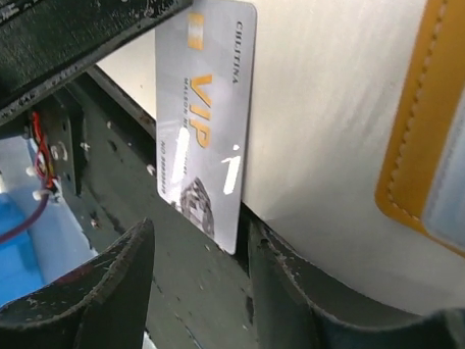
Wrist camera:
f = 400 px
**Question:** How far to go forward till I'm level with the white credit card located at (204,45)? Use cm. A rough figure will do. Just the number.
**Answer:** 4

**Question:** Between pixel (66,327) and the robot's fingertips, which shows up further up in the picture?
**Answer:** the robot's fingertips

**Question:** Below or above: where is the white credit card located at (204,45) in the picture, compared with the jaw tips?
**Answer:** above

